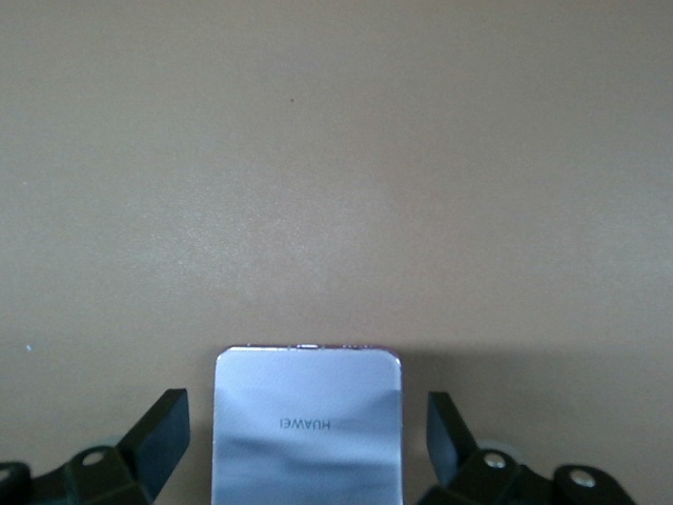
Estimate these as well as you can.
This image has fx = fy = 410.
**Question:** The phone is the target. How far do I shift sideways and vertically to align? Tell me briefly.
**Answer:** 0.1 inches to the left and 0.2 inches down, then it's aligned.

